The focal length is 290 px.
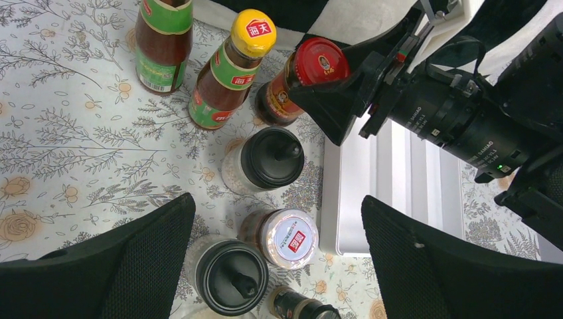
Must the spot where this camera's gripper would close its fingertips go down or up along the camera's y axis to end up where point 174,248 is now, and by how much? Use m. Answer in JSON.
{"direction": "down", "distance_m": 0.017}

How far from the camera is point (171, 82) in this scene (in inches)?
12.52

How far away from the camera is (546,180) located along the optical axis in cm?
19.8

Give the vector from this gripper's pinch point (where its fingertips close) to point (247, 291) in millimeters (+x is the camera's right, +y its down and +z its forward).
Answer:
(-26, 83, 76)

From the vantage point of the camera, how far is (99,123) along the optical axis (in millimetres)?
318

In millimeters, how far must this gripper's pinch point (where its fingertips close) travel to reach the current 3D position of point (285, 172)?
136

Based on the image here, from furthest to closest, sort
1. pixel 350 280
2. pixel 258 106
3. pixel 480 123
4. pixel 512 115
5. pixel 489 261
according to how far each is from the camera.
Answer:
pixel 350 280
pixel 258 106
pixel 480 123
pixel 512 115
pixel 489 261

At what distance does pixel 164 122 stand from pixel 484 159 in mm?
333

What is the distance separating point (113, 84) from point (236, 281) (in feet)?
0.867

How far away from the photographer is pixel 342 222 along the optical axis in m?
0.433

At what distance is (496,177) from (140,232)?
0.261 meters

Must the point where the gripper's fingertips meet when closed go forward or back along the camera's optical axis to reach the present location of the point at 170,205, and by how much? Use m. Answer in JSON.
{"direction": "back", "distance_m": 0.028}

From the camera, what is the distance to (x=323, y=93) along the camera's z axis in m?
0.264

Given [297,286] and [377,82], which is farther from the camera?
[297,286]

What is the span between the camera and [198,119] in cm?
33.3

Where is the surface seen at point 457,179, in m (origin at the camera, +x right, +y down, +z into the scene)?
(0.348, 0.033, 0.566)

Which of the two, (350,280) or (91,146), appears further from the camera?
(350,280)

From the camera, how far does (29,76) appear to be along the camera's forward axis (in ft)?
0.977

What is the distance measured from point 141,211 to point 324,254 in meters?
0.252

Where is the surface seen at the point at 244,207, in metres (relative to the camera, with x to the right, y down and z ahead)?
(-0.050, 0.058, 0.374)

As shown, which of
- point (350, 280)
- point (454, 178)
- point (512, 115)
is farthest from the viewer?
point (454, 178)

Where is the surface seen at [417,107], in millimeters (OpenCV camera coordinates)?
(110, -45, 232)

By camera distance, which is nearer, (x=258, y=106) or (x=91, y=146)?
(x=91, y=146)

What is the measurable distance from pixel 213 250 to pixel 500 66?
1.952 feet

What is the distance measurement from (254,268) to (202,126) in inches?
7.14

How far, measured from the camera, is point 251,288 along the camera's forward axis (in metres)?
0.226

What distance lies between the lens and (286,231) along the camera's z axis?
28.9cm
